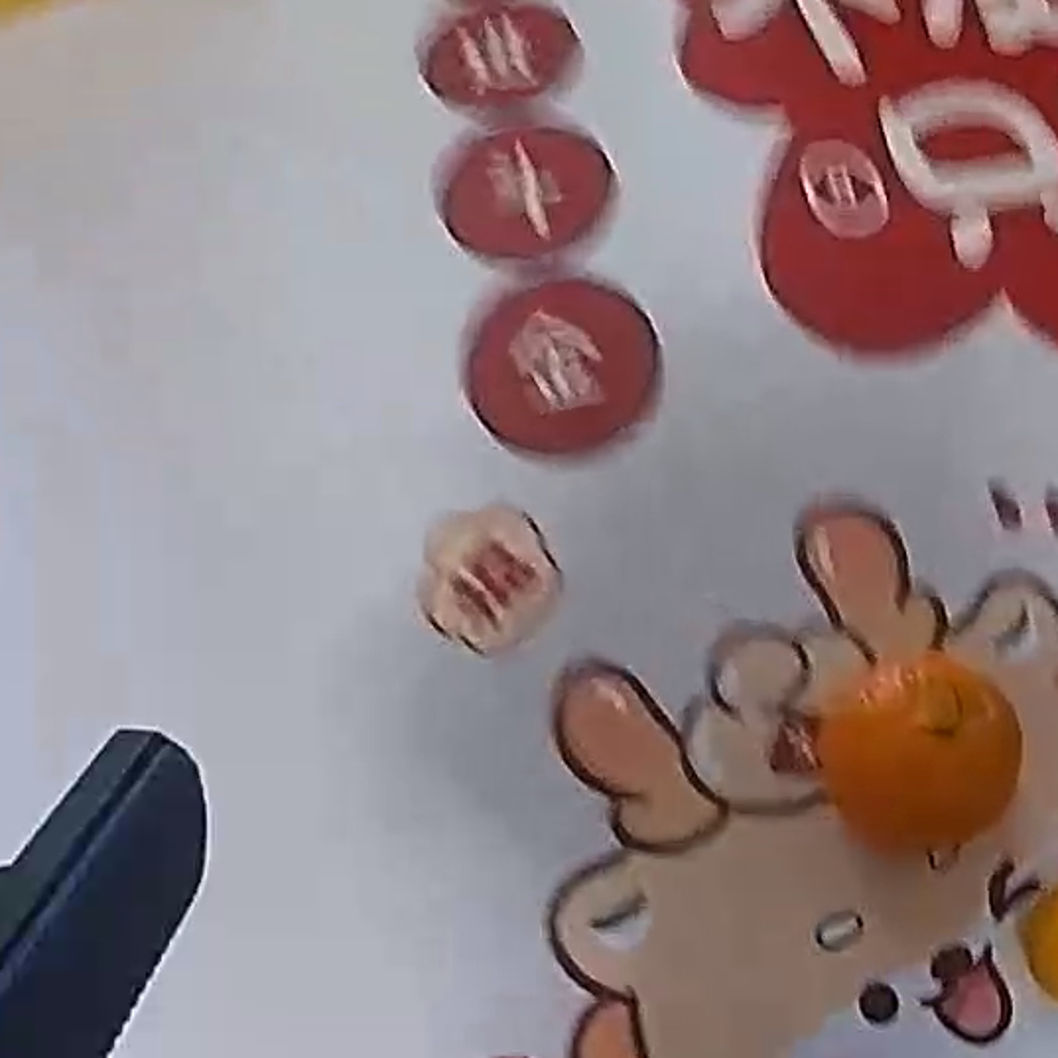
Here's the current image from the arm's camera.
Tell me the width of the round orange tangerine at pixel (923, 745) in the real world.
around 4.4 cm
